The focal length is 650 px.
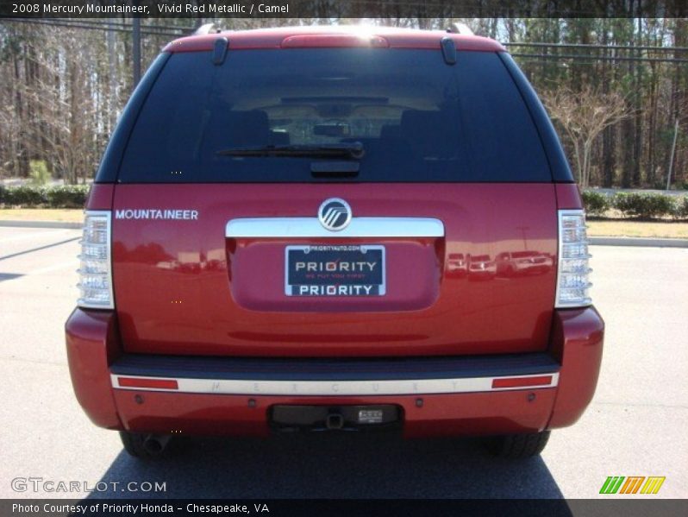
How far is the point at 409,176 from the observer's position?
242cm

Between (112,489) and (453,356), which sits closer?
(453,356)

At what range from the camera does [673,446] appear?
355 centimetres

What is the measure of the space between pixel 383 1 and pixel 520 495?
76.0 ft

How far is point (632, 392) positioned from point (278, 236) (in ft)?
10.5

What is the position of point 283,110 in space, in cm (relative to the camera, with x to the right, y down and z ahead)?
(-27, -66, 292)

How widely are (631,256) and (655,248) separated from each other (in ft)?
6.60

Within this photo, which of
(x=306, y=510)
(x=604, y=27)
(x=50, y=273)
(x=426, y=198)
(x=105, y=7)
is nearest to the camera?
(x=426, y=198)

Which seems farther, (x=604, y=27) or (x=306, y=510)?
(x=604, y=27)

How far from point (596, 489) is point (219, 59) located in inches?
102

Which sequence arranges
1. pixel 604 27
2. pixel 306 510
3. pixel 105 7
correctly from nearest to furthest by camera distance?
pixel 306 510
pixel 105 7
pixel 604 27

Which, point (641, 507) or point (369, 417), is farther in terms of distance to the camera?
point (641, 507)

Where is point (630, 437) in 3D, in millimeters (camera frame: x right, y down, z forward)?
(1629, 1014, 3694)

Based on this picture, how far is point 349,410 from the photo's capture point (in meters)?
2.40

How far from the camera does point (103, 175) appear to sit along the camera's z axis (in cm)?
246

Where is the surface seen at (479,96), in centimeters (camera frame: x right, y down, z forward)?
(54, -65, 261)

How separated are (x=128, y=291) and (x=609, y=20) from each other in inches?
1705

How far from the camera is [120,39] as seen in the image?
125ft

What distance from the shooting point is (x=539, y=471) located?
3258 mm

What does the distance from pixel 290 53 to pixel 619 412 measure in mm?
2996

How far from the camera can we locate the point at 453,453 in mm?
3456

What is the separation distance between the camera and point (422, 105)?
2656mm

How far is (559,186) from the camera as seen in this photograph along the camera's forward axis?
8.05 feet
